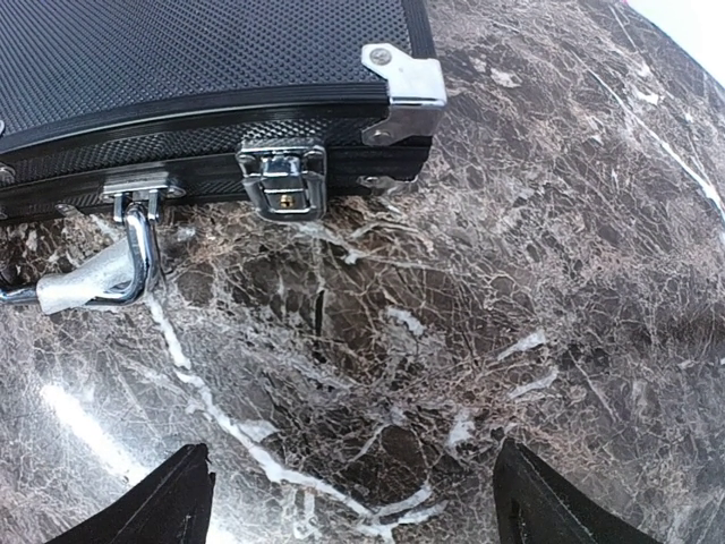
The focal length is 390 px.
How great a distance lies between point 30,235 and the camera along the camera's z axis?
144 millimetres

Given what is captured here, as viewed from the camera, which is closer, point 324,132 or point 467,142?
point 324,132

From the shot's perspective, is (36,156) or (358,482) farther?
(358,482)

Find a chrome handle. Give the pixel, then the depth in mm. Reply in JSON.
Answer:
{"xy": [141, 241], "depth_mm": 124}

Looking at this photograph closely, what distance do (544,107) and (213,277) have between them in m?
0.17

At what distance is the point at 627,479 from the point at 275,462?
0.15m

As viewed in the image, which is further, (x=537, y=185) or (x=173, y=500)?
(x=537, y=185)

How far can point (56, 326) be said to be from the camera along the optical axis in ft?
0.45

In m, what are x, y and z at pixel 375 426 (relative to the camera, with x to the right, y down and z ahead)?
(0.008, 0.056, 0.133)

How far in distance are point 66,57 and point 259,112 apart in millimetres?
83

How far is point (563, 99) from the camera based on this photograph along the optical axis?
16.9 cm

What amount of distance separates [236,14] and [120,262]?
9.7cm

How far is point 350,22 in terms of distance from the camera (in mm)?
97

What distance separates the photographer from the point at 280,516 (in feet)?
0.41

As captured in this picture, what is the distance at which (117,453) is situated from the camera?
4.96 inches

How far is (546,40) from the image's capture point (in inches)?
7.03

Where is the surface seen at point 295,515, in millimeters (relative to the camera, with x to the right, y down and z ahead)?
(-21, 90, 125)

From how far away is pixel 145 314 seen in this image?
0.456 feet
